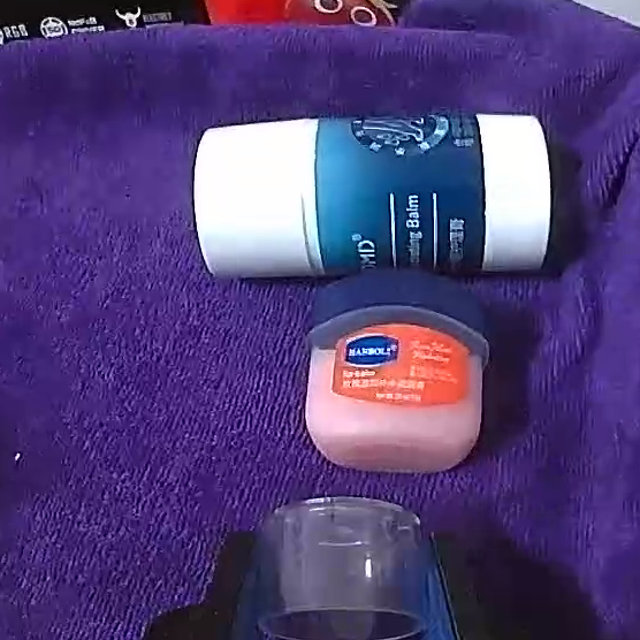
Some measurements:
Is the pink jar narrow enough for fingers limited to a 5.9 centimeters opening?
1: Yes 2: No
1
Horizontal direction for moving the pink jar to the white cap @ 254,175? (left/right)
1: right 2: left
2
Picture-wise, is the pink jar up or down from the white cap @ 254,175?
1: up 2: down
2
